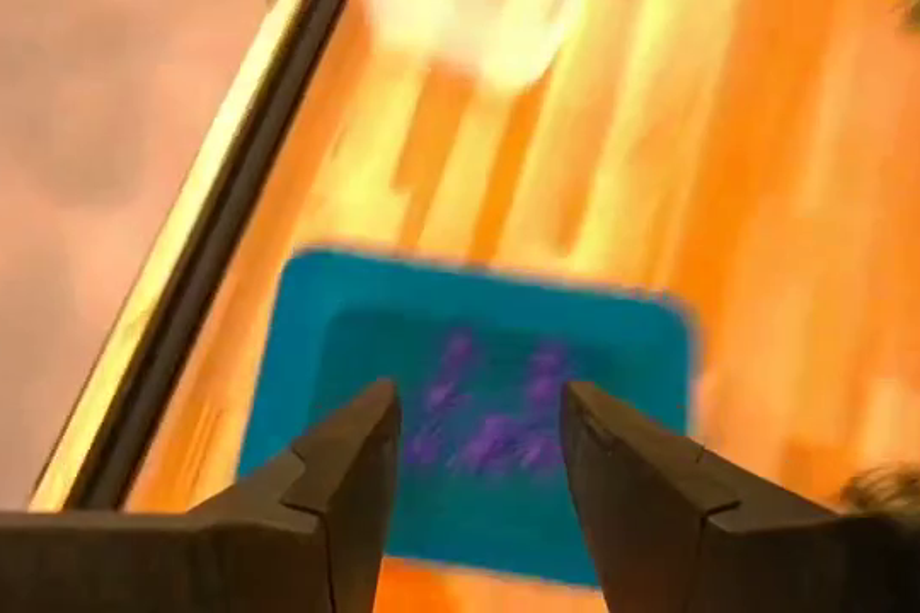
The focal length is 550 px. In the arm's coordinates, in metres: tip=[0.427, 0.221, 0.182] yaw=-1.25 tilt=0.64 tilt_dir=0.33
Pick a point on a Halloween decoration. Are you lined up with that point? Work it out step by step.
Halloween decoration: pixel (489, 440)
Spot straight below the gripper: (459, 450)
Error right in the image ≈ 0.016 m
Error up in the image ≈ 0.005 m
Image right, in the arm's axes = (cos(yaw), sin(yaw)) = (cos(-1.25), sin(-1.25)) = (0.315, -0.949)
Image up, in the arm's axes = (-sin(yaw), cos(yaw)) = (0.949, 0.315)
Move = error right × image right + error up × image up = 0.016 × (0.315, -0.949) + 0.005 × (0.949, 0.315) = (0.010, -0.014) m
Target = tip + move = (0.427, 0.221) + (0.010, -0.014) = (0.437, 0.207) m
Distance to move = √(0.010² + (-0.014)²) = 0.017 m
Lined up (within 0.02 m)? 0.017 < 0.02, so yes
